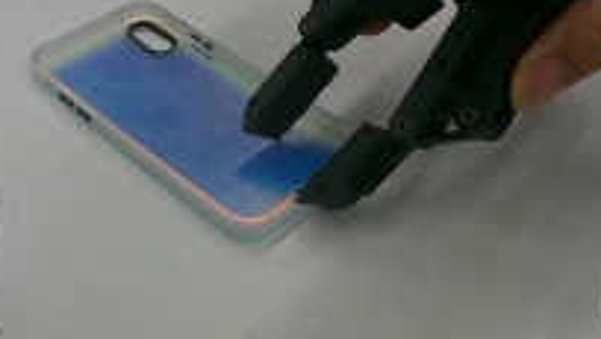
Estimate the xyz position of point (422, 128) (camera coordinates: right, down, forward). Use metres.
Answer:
(0.038, -0.013, 0.205)

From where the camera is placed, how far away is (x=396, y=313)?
0.21m

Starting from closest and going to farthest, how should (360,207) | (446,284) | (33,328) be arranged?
(33,328) < (446,284) < (360,207)

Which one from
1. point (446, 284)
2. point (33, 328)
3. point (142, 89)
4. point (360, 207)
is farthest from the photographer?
point (142, 89)

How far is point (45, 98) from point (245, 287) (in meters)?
0.13

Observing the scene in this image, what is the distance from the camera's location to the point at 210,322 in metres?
0.20

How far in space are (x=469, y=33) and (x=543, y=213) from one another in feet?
0.31

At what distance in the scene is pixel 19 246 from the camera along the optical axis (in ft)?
0.71

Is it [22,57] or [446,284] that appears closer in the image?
[446,284]

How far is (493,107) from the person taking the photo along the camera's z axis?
19.8 cm

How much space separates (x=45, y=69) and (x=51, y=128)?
0.139 ft

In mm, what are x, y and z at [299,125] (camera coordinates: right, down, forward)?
(-1, -19, 278)

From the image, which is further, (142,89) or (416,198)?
(142,89)

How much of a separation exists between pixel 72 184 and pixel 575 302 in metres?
0.19

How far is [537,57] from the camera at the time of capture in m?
0.19

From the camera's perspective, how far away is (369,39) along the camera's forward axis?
336 millimetres

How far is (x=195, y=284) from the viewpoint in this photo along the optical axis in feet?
0.70

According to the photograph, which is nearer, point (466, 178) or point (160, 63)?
point (466, 178)

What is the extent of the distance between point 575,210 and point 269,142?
0.12 metres

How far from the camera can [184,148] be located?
259 mm

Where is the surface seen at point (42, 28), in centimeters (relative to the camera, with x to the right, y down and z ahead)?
(-13.2, -7.2, 31.4)

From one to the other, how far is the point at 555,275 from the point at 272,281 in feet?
0.33

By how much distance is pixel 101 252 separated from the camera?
0.715ft
